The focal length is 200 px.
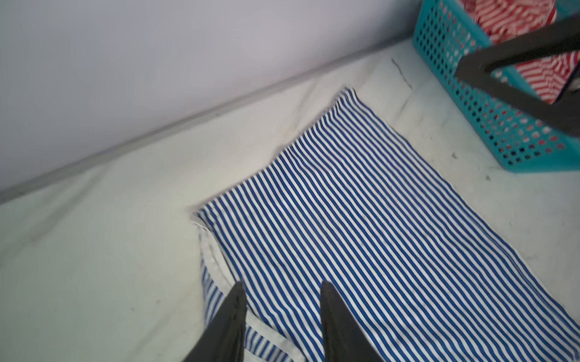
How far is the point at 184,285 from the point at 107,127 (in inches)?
9.54

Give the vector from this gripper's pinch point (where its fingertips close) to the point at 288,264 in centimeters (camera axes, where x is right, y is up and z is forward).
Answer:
(0.2, -6.3, 19.1)

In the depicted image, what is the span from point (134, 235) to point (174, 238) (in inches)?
2.42

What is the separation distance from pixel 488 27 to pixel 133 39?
0.473m

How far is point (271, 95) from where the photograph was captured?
1.204 ft

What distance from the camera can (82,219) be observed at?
0.310m

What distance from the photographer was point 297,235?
0.297m

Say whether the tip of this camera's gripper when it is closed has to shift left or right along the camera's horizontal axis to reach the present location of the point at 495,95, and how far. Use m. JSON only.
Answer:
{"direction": "right", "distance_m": 0.148}

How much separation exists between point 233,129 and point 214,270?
0.209m

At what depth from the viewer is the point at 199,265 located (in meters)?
0.288

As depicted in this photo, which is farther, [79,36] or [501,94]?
[79,36]

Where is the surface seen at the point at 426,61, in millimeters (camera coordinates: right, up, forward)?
(257, 201, 372)

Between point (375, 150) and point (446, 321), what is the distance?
0.236 m

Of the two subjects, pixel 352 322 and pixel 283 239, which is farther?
pixel 283 239

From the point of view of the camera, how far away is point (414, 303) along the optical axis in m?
0.270

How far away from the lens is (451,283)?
27.6 cm

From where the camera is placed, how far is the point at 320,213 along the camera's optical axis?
30.5 centimetres

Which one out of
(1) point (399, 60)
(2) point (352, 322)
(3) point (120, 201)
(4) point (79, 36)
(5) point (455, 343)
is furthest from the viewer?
(1) point (399, 60)

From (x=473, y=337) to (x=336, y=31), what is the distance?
44.7 cm

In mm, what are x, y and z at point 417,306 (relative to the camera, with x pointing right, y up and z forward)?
(173, -159, 269)

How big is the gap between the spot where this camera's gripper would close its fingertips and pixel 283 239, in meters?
0.203

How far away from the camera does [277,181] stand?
1.050 ft

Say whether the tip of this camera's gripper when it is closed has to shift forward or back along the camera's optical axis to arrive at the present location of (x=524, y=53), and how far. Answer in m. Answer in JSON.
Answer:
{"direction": "forward", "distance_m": 0.033}

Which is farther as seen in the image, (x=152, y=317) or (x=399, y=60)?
(x=399, y=60)

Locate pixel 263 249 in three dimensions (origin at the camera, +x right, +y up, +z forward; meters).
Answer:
(-0.033, -0.096, 0.292)

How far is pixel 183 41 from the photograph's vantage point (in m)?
0.242

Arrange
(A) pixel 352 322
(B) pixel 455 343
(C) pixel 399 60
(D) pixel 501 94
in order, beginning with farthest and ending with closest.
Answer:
(C) pixel 399 60 > (B) pixel 455 343 > (D) pixel 501 94 > (A) pixel 352 322
